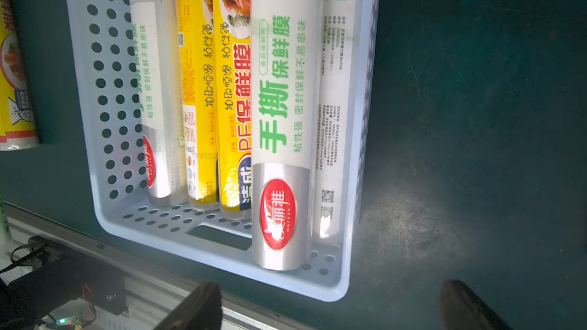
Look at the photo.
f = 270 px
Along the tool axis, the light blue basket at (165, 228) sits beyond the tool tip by 13.4 centimeters.
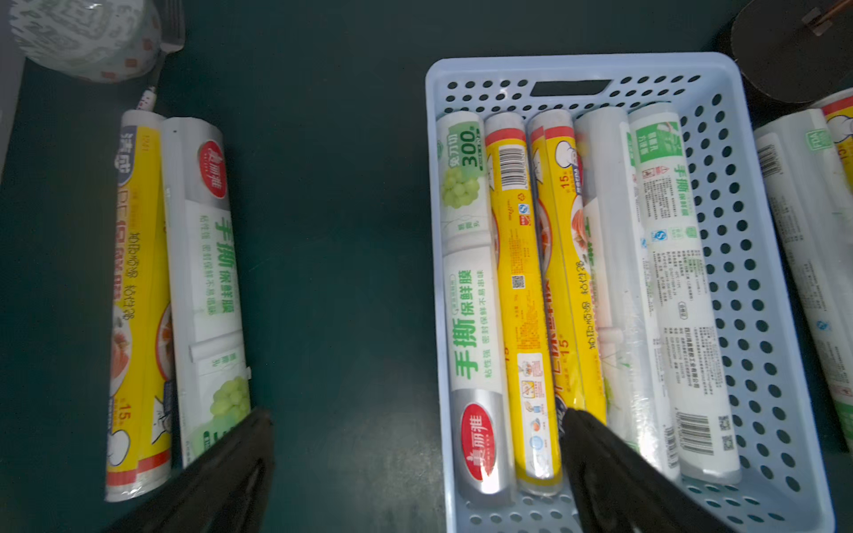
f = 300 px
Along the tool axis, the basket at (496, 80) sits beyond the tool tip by 22.0 centimeters.
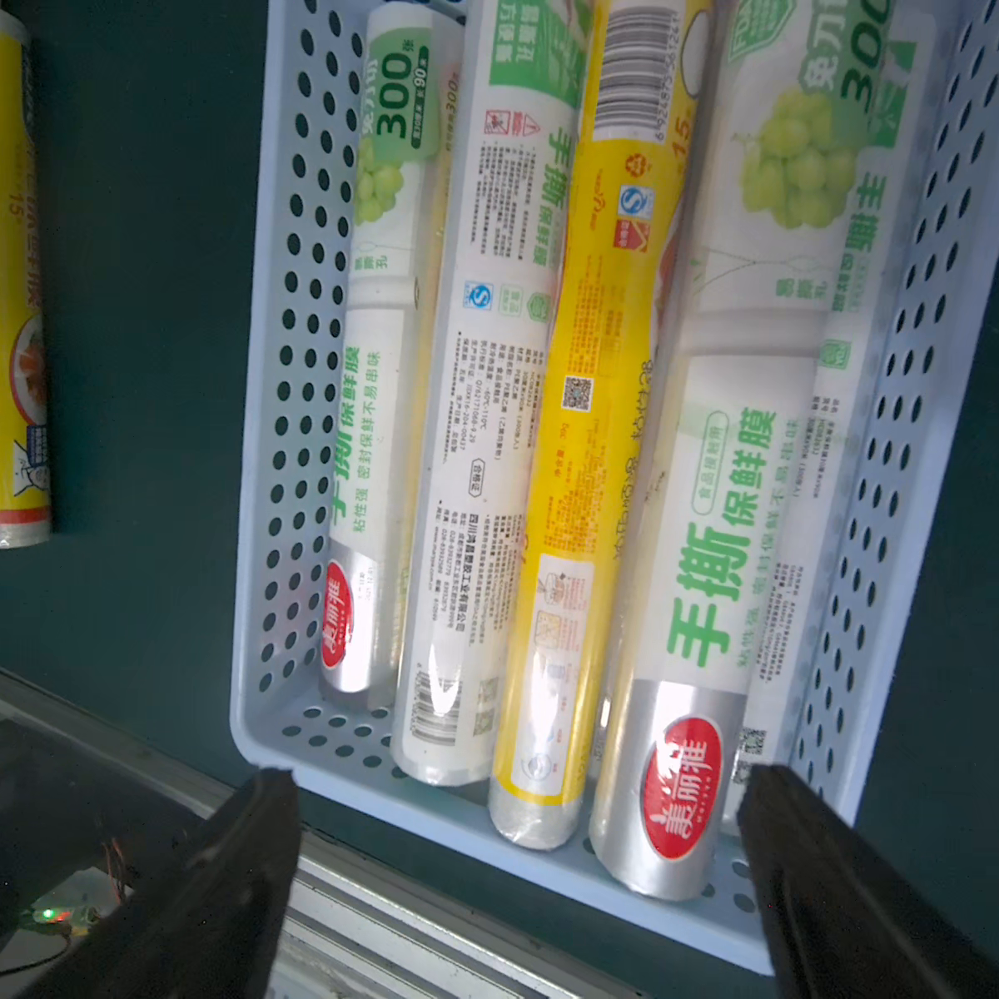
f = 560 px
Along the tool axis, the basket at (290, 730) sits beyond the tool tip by 13.1 centimeters.
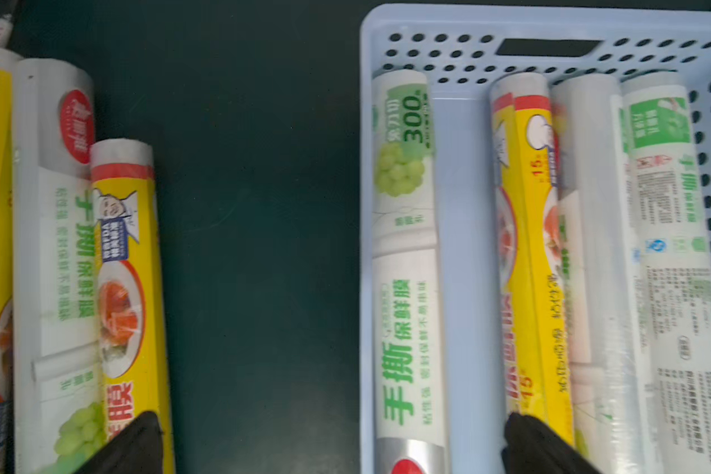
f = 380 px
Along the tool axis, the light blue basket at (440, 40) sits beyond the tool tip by 20.9 centimeters.
